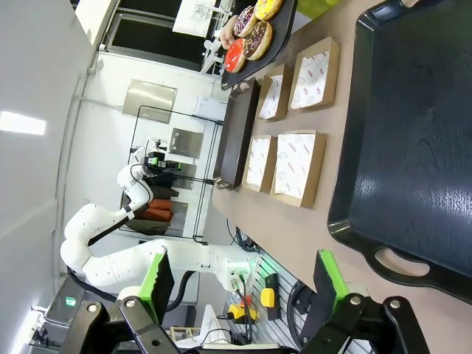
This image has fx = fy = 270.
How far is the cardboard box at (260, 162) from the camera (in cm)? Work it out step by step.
Physical size ~ 14.9 cm
Edges: (255, 191), (266, 135)
Size in the image = sqrt((266 - 255)**2 + (191 - 135)**2) = 57 px
Distance from the camera = focal length * physical size / size in the image = 270 * 14.9 / 57 = 70.6 cm
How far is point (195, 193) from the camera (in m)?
4.206
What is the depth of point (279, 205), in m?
0.602
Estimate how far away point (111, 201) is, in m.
3.873
